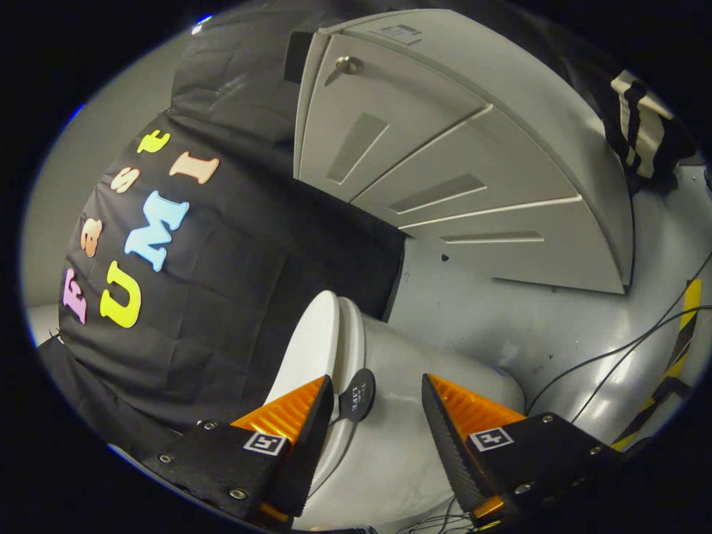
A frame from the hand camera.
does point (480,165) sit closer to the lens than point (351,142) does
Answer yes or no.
yes

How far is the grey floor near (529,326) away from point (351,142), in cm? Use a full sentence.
In the real scene, the grey floor near (529,326) and point (351,142) are separated by 50.5 centimetres, point to point.

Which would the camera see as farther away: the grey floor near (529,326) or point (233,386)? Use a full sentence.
In this photo, of the grey floor near (529,326) and point (233,386), the more distant one is point (233,386).

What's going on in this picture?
A gripper with orange and black fingers reaches toward a white toilet, with a grey cabinet nearby and colourful letters on a black cloth behind.

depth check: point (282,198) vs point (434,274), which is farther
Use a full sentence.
As for point (282,198) and point (434,274), the farther away is point (282,198).

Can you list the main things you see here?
Toilet, grey cabinet, colourful letters, black cloth, cables, gripper fingers

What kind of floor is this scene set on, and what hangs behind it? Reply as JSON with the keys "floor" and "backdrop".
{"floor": "smooth grey floor", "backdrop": "black cloth"}

